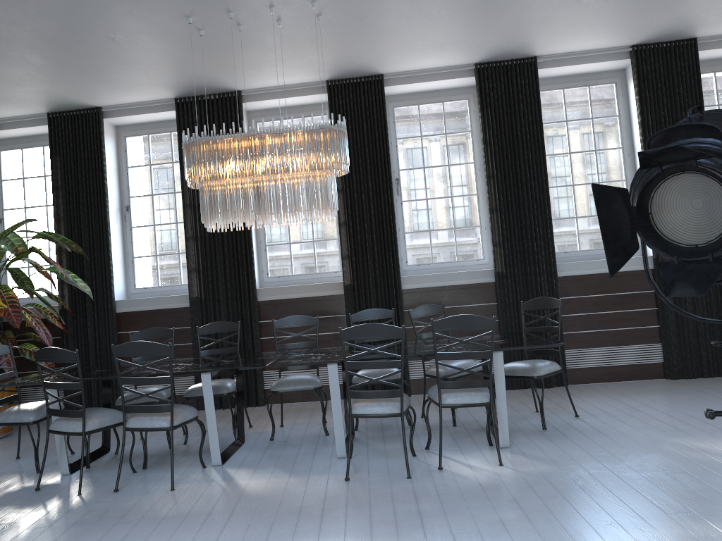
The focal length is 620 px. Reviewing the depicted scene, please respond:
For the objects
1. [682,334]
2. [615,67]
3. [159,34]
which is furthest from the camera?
[615,67]

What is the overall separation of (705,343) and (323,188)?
161 inches

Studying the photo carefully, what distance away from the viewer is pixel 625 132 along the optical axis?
6567 millimetres

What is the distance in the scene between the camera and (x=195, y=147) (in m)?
4.78

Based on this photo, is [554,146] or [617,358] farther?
[554,146]

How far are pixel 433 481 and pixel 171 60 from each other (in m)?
4.17

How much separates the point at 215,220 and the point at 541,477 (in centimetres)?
283

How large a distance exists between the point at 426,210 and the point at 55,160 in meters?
4.06

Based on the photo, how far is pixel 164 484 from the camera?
4.08 metres

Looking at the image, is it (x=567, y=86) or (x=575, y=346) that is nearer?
(x=575, y=346)

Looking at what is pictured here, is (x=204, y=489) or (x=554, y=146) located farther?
(x=554, y=146)

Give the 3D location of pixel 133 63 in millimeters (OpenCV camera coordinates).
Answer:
(-2028, -1622, 5572)

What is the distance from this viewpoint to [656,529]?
9.21 feet

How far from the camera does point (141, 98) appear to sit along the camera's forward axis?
6.59 meters

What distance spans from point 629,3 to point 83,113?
216 inches

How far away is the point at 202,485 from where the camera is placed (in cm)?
398

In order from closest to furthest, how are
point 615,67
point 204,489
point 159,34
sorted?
1. point 204,489
2. point 159,34
3. point 615,67

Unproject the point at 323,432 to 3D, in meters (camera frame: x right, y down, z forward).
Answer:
(-0.31, 1.53, 5.11)

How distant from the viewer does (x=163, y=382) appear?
402 cm

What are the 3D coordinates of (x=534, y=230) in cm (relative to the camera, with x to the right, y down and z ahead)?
(172, -15, 621)

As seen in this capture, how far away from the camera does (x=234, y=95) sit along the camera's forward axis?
260 inches

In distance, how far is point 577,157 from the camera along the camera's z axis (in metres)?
6.64

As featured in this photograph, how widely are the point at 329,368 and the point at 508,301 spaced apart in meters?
2.62
